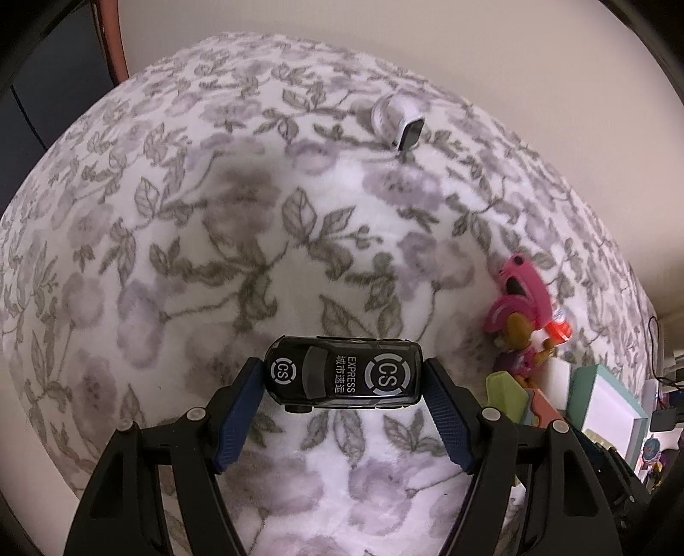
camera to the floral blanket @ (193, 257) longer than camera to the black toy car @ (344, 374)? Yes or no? yes
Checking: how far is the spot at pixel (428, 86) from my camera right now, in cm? I'd say 29.8 cm.
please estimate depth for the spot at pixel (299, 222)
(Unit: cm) 18.5 cm, roughly.
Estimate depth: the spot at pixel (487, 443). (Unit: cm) 6.1 cm from the camera.
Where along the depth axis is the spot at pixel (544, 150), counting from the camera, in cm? The spot at pixel (544, 150) sits about 28.9 cm away.
